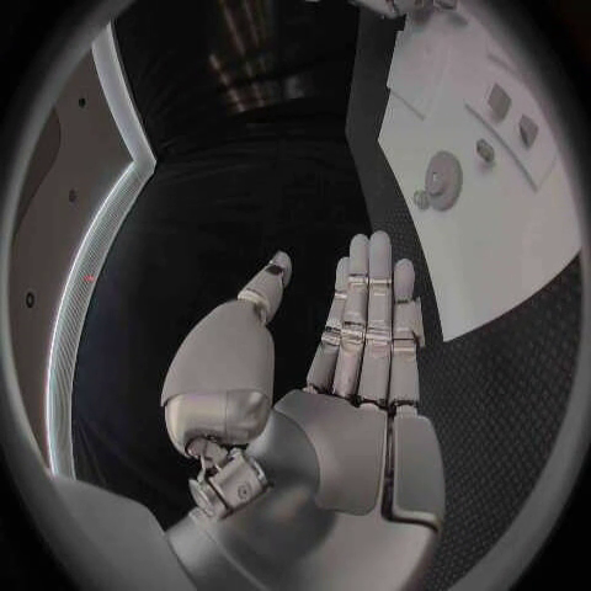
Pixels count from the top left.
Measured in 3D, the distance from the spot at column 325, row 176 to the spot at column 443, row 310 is one thousand forty-five millimetres.
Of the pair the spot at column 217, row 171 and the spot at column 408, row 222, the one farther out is the spot at column 217, row 171.
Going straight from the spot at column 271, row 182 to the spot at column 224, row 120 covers seven hundred eighty-three millimetres.
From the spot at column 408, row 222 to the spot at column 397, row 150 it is one hundred twenty millimetres.
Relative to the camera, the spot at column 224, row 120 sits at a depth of one thousand fifty millimetres.
